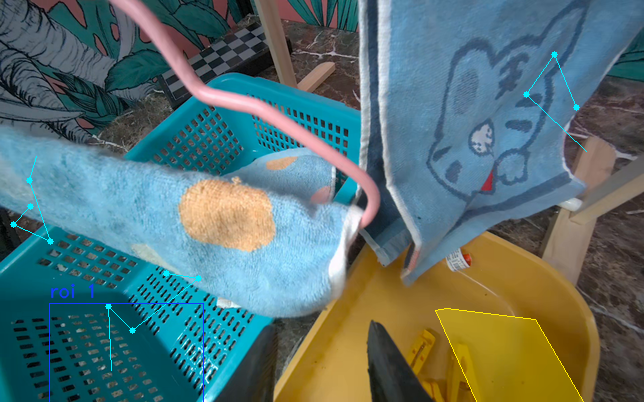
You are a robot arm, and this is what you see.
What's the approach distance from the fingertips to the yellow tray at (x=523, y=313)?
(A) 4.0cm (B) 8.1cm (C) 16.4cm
B

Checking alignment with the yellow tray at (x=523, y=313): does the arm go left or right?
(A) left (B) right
B

